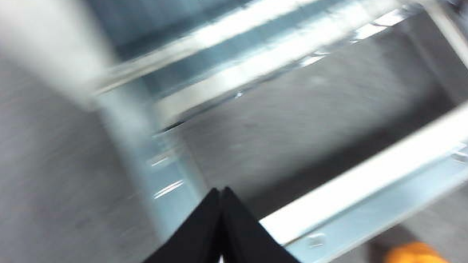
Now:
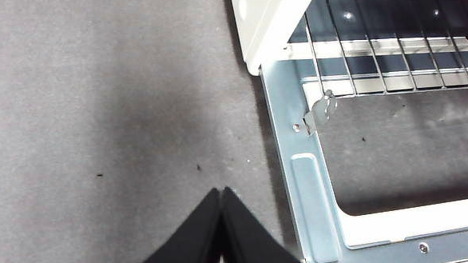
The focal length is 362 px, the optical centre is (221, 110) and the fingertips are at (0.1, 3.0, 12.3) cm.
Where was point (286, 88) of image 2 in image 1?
[133, 117]
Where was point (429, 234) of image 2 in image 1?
[321, 222]
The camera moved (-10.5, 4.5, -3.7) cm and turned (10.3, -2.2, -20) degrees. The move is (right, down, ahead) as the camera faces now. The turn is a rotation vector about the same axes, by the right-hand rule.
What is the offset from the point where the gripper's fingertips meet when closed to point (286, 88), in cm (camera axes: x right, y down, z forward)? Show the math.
Match in image 1: (133, 117)
Lens distortion: small
Corrected for the turn = (133, 117) rotated by (-10.3, 2.2, 20) degrees = (138, 153)
Disparity in x = 138 - 286 = -148 px
Pixels from centre = 138 - 221 = -83 px
Depth = (focal length · move right - pixels from centre · move ahead) / disparity = (362 · (-10.5) - (-83) · (-3.7)) / (-148) = (-3801 - 307.1) / (-148) = -4108.1 / (-148) = 27.8 cm
Right of the camera = (x - centre x) · depth / focal length = (286 - 221) · 27.8 / 362 = 5.0 cm
Down from the camera = (y - centre y) · depth / focal length = (88 - 110) · 27.8 / 362 = -1.7 cm
Offset = (right, down, depth) - fingertips = (5.0, -1.7, 27.8) - (0.1, 3.0, 12.3) = (4.9, -4.7, 15.5) cm
Between the fingers? no
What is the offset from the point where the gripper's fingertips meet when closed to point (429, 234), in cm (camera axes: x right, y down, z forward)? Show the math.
Match in image 1: (321, 222)
Lens distortion: small
Corrected for the turn = (321, 222) rotated by (-10.3, 2.2, 20) degrees = (284, 332)
Disparity in x = 284 - 429 = -145 px
Pixels from centre = 284 - 221 = 63 px
Depth = (focal length · move right - pixels from centre · move ahead) / disparity = (362 · (-10.5) - 63 · (-3.7)) / (-145) = (-3801 - (-233.1)) / (-145) = -3567.9 / (-145) = 24.6 cm
Right of the camera = (x - centre x) · depth / focal length = (429 - 221) · 24.6 / 362 = 14.1 cm
Down from the camera = (y - centre y) · depth / focal length = (234 - 110) · 24.6 / 362 = 8.4 cm
Offset = (right, down, depth) - fingertips = (14.1, 8.4, 24.6) - (0.1, 3.0, 12.3) = (14.0, 5.4, 12.3) cm
Between the fingers? no
